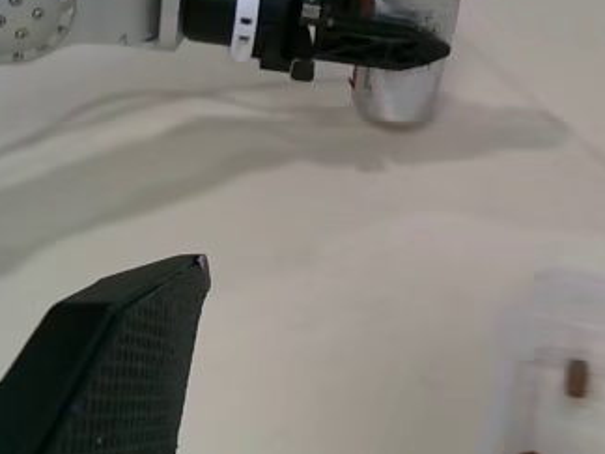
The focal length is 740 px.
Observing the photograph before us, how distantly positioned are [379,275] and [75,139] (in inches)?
8.49

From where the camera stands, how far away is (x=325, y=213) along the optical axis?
0.397 metres

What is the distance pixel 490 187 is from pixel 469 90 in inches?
4.55

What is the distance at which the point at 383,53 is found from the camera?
397 millimetres

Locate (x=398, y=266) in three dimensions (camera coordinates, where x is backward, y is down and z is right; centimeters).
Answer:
(-36.2, 1.9, 4.8)

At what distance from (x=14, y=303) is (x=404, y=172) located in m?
0.211

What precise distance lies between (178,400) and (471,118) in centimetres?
40.8

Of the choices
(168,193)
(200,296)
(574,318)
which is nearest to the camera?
(200,296)

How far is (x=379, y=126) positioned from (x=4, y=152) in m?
0.222

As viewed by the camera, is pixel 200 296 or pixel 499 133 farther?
pixel 499 133

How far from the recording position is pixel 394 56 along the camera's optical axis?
0.401 m

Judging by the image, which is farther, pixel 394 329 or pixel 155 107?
pixel 155 107

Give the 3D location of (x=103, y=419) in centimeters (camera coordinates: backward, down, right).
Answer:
(-7.2, 1.8, -1.8)

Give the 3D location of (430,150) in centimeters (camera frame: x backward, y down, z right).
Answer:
(-44.3, -4.7, 7.8)

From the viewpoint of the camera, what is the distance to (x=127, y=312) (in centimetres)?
7.9

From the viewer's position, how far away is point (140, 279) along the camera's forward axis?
0.088 meters

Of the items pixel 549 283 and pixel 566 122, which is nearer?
pixel 549 283

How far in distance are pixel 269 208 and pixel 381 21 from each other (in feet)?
0.384

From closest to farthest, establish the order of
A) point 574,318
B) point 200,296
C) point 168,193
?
point 200,296 → point 574,318 → point 168,193

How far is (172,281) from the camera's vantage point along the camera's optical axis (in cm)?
9.0

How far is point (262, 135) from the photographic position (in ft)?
1.499

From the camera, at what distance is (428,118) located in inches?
18.53

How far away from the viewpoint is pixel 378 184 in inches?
16.35
